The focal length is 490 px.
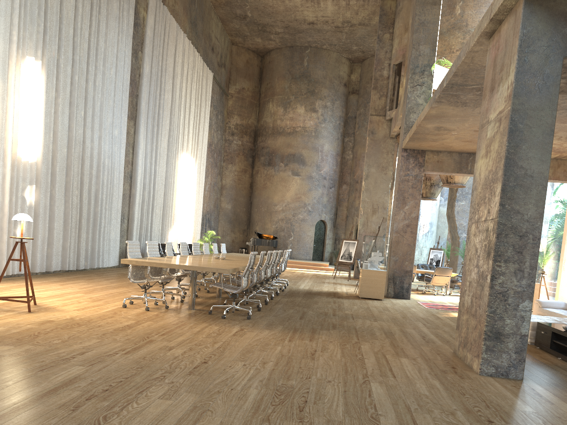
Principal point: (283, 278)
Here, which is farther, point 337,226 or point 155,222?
point 337,226

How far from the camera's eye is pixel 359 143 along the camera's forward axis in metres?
26.8

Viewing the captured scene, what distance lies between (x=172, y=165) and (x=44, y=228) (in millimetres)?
8366

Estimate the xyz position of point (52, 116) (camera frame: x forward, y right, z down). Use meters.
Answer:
(10.54, -5.01, -3.51)

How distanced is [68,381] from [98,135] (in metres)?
10.5

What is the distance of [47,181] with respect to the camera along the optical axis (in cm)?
1060

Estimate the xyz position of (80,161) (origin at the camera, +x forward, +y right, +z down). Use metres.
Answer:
(11.86, -4.94, -2.84)

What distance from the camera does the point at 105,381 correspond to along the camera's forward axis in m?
3.81

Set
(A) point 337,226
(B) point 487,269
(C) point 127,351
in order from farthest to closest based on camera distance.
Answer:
(A) point 337,226
(B) point 487,269
(C) point 127,351

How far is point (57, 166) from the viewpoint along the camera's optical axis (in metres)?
10.9

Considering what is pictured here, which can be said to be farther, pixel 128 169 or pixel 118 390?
pixel 128 169

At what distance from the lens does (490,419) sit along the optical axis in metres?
3.69

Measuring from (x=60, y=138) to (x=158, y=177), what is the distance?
6.07m

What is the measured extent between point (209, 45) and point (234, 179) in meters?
7.15

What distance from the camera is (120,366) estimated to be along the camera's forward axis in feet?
13.9

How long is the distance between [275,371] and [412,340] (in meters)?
2.96

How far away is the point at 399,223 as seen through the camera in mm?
12571

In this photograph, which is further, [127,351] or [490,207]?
[490,207]

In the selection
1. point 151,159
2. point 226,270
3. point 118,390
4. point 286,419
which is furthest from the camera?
point 151,159

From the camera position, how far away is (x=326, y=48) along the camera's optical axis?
25.6m

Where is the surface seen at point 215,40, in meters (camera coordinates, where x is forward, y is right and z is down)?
(22.93, -3.22, -11.20)

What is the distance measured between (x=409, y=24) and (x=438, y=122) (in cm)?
915

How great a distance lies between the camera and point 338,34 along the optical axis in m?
23.8
